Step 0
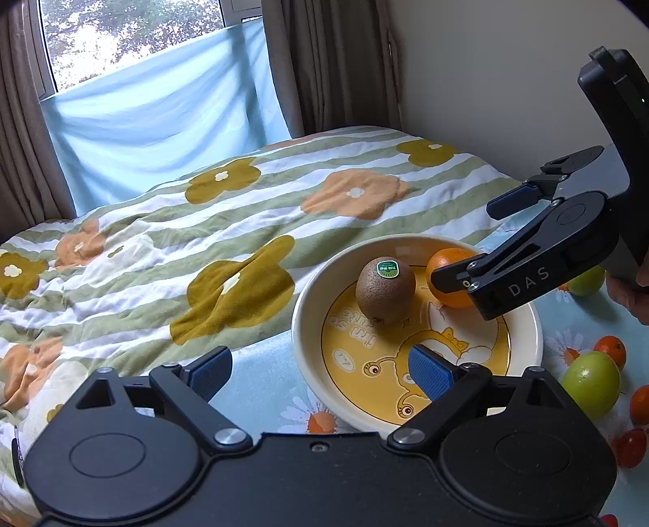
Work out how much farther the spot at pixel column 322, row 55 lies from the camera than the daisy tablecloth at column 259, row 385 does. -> 32.5 inches.
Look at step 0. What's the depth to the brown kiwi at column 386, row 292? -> 9.3 inches.
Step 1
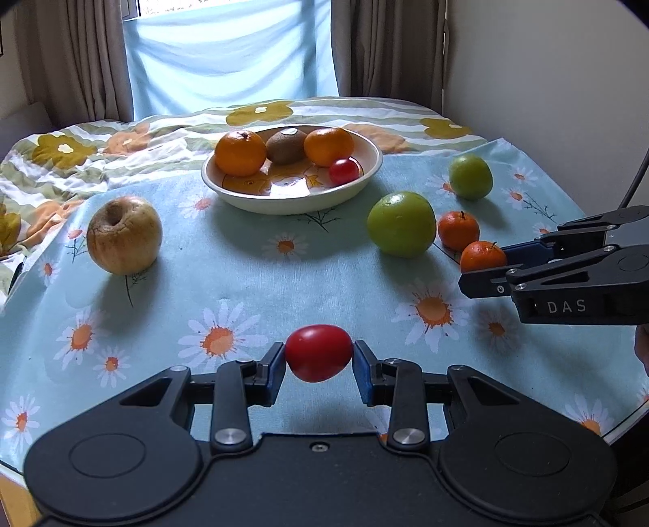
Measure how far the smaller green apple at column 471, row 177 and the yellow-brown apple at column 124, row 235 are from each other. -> 13.3 inches.
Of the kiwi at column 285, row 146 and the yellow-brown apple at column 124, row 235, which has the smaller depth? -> The yellow-brown apple.
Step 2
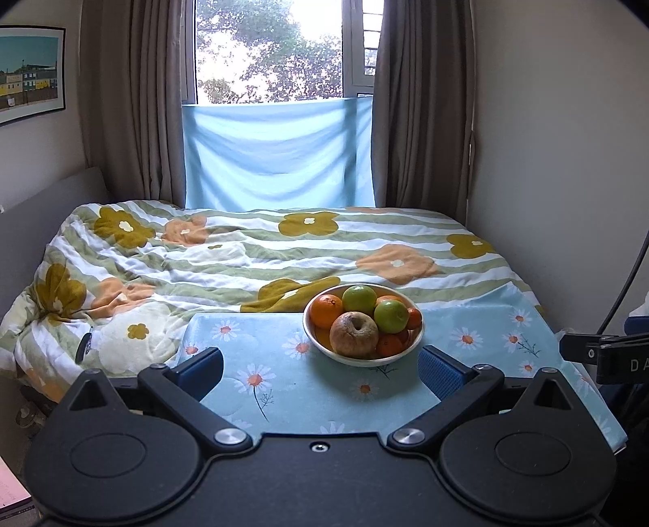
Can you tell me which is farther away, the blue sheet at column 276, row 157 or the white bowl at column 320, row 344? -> The blue sheet.
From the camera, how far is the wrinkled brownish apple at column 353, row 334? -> 16.3 inches.
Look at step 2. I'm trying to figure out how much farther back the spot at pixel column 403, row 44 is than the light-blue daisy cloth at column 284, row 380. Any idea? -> 28.4 inches.
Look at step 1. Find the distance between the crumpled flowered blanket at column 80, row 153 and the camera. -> 34.2 inches.
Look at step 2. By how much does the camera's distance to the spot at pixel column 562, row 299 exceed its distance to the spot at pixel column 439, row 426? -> 31.7 inches.
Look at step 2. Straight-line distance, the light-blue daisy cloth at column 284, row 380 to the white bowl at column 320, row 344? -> 3.0 inches.
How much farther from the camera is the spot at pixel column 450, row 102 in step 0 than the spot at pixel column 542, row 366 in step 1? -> 31.6 inches.
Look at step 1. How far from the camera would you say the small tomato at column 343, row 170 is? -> 11.6 inches.
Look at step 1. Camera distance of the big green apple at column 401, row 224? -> 8.6 inches.
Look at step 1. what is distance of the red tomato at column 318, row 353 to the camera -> 5.3 inches.
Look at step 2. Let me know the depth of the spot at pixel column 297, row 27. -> 49.1 inches.
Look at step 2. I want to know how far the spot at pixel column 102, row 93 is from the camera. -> 43.1 inches.
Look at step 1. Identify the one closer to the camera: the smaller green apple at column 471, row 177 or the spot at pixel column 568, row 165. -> The smaller green apple at column 471, row 177.
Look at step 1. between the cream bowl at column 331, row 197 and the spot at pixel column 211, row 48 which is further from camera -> The spot at pixel column 211, row 48.
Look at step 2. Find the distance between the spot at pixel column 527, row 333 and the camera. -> 18.9 inches.
